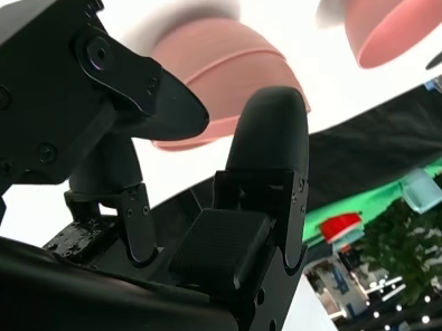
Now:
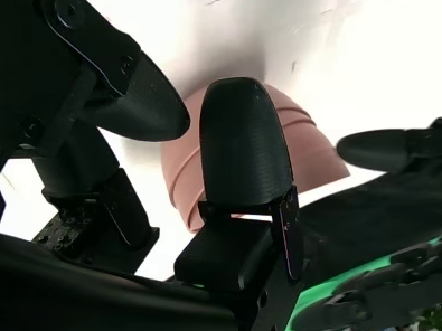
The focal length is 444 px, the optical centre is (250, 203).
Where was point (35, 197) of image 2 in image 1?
hidden
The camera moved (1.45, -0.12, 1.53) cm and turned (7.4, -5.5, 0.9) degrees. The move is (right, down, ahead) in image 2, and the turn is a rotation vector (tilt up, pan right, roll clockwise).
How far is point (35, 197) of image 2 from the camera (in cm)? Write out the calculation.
In image 1: hidden, so can't triangulate
Depth ≈ 31.8 cm
